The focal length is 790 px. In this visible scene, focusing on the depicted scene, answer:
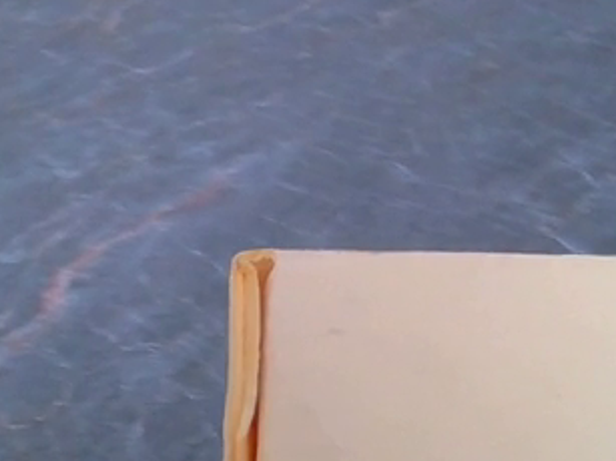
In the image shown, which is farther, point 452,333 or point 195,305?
point 195,305

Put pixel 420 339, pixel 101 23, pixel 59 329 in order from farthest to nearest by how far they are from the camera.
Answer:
pixel 101 23 > pixel 59 329 > pixel 420 339

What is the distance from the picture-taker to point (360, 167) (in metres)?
0.289

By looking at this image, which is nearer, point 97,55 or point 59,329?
point 59,329

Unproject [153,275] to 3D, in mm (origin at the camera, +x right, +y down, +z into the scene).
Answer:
(-49, 14, 249)

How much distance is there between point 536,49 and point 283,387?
1.047ft

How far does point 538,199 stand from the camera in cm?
26.8

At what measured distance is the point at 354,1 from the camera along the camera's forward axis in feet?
1.317

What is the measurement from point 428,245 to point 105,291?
0.337 feet

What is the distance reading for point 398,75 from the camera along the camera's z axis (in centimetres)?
33.9

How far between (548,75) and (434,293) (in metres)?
0.287

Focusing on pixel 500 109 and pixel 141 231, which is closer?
pixel 141 231

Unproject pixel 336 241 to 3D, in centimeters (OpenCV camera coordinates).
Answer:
(0.9, 0.4, 25.7)

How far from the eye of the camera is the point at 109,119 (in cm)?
32.5

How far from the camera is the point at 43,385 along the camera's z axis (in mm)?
215

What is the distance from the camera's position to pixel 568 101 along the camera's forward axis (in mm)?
315

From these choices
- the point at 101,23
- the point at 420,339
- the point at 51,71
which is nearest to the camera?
the point at 420,339

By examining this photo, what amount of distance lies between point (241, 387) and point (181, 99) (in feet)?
0.939

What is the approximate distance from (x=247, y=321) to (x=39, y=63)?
33.9 centimetres

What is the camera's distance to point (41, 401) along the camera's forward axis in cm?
21.1

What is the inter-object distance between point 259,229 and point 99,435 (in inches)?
3.56

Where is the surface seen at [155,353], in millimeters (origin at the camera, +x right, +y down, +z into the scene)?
(-44, 35, 223)

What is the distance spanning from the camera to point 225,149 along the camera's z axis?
11.89 inches
